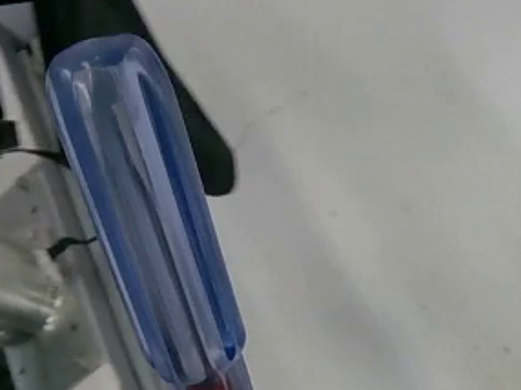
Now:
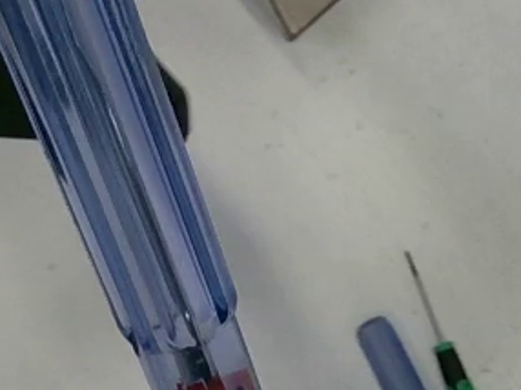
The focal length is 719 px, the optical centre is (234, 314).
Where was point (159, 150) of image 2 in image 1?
moved
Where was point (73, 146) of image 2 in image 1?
moved
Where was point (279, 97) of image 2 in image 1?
out of view
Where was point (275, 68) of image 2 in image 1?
out of view
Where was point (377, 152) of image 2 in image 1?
out of view
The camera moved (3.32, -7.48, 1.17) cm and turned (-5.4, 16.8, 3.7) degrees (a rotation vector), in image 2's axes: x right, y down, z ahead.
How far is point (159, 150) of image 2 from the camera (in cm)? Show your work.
Match in image 1: it moved, so can't triangulate
Depth by eye ≈ 11.2 cm
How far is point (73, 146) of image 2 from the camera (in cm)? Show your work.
Match in image 1: it moved, so can't triangulate
Depth by eye ≈ 10.9 cm
